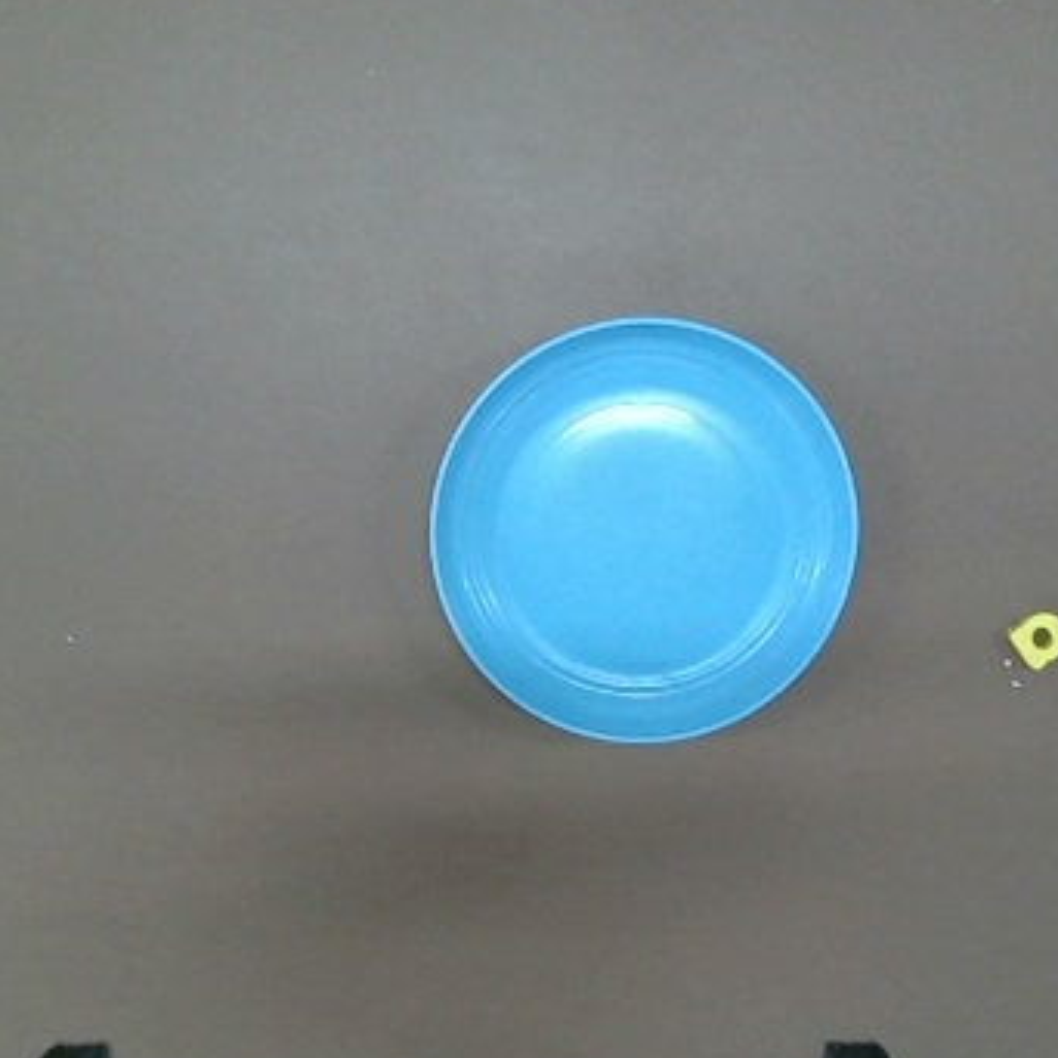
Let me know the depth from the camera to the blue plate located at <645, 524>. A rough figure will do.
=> Approximately 22 inches
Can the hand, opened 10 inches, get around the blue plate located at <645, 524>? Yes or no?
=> Yes
